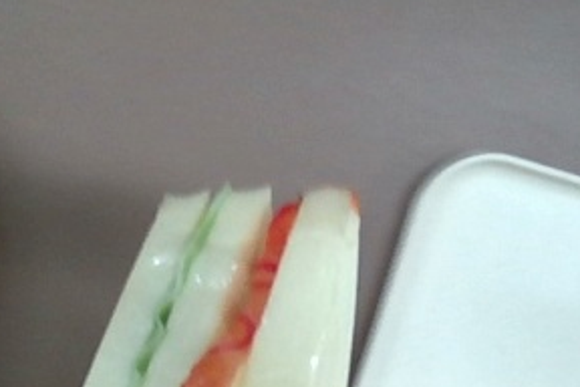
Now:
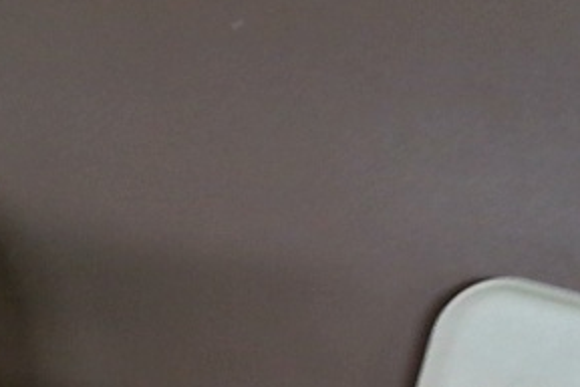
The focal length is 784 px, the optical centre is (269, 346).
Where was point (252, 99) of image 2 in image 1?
out of view
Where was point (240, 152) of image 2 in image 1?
[220, 9]
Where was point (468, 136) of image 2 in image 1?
out of view
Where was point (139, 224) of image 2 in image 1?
[111, 85]
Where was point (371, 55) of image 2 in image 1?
out of view
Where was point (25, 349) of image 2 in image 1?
out of view
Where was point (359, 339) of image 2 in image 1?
hidden
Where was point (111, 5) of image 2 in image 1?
out of view
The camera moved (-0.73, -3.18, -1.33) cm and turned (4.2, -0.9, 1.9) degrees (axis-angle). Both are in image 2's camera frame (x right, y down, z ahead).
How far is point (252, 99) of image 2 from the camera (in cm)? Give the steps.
Match in image 1: out of view, so can't triangulate
Depth by eye: about 36.9 cm
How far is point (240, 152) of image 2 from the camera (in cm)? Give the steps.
Match in image 1: (220, 9)
Lens distortion: small
With the camera's turn undone = (220, 9) rotated by (-4.2, 0.9, -1.9) degrees = (224, 77)
Parallax in y = 77 - 152 = -75 px
Pixels from centre = 77 - 346 = -269 px
Depth = (focal length * move down - pixels from centre * move ahead) / parallax = (784 * (-3.18) - (-269) * (-1.33)) / (-75) = (-2493.12 - 357.77) / (-75) = -2850.89 / (-75) = 38.0 cm
